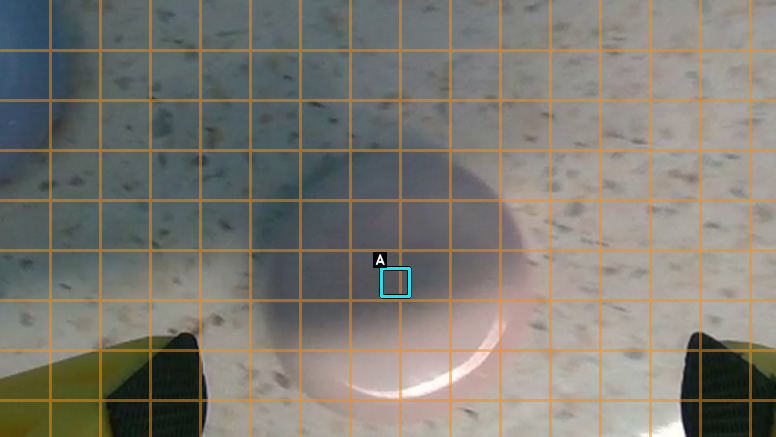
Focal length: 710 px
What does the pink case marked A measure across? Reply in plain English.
My estimate is 0.049 meters.

